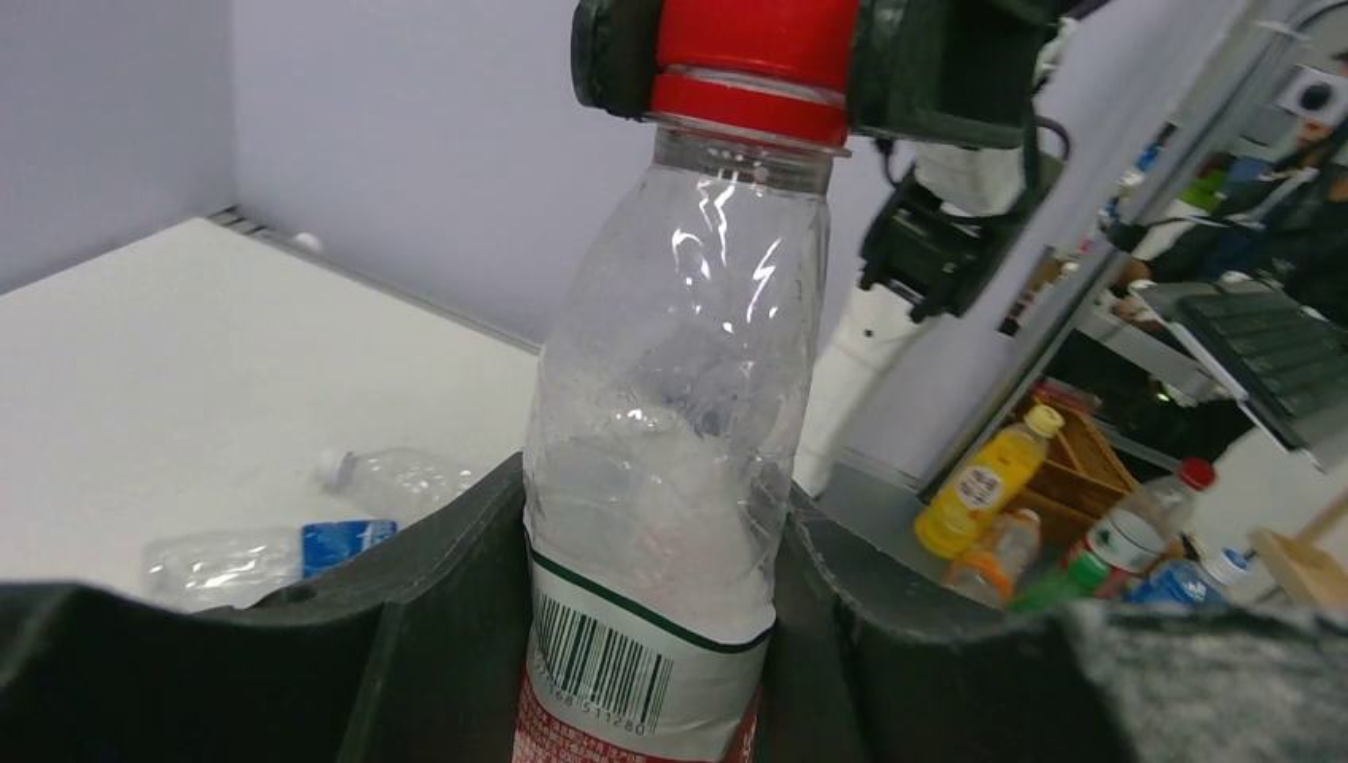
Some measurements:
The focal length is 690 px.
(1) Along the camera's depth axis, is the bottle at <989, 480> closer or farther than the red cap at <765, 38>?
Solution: Farther.
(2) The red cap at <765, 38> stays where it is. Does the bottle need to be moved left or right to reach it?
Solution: Left.
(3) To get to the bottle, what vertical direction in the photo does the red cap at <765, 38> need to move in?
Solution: Down.
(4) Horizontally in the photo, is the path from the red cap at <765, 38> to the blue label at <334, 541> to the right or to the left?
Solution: Left.
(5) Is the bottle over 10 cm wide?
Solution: No.
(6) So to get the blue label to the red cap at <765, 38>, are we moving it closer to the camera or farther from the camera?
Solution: Closer.
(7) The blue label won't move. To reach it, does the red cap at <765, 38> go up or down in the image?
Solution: Down.
